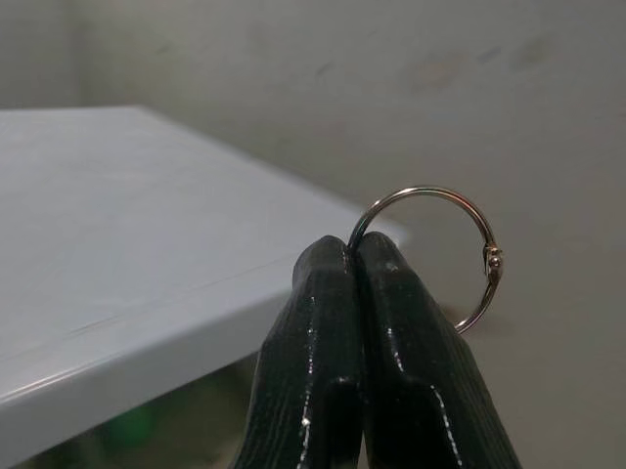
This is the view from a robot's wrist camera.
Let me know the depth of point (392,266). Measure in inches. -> 3.1 inches
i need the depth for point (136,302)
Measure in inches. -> 10.2 inches
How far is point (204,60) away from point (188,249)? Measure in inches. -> 30.3 inches
